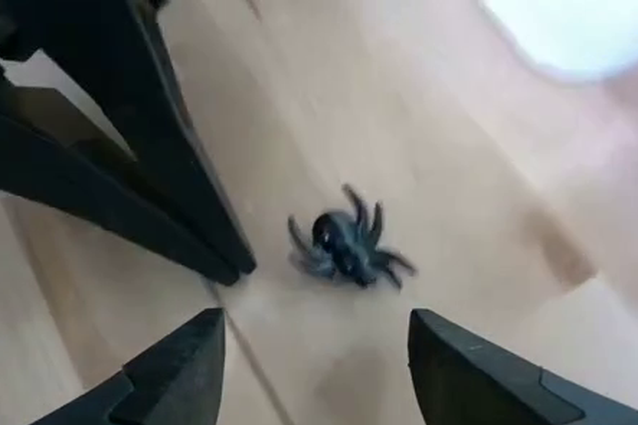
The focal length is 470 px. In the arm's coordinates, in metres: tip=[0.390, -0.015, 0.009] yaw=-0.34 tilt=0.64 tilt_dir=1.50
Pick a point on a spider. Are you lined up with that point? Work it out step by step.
Spider: at (346, 248)
Going straight down, the gripper lands at: (330, 341)
Error right in the picture ≈ 0.004 m
Error up in the picture ≈ 0.024 m
Picture right, in the arm's axes = (cos(yaw), sin(yaw)) = (cos(-0.34), sin(-0.34)) = (0.943, -0.333)
Picture up, in the arm's axes = (-sin(yaw), cos(yaw)) = (0.333, 0.943)
Move = error right * picture right + error up * picture up = 0.004 * (0.943, -0.333) + 0.024 * (0.333, 0.943) = (0.012, 0.021) m
New position = tip + move = (0.390, -0.015) + (0.012, 0.021) = (0.402, 0.006) m
Distance to move = sqrt(0.012^2 + 0.021^2) = 0.024 m
Lined up (within 0.02 m)? 0.024 >= 0.02, so no
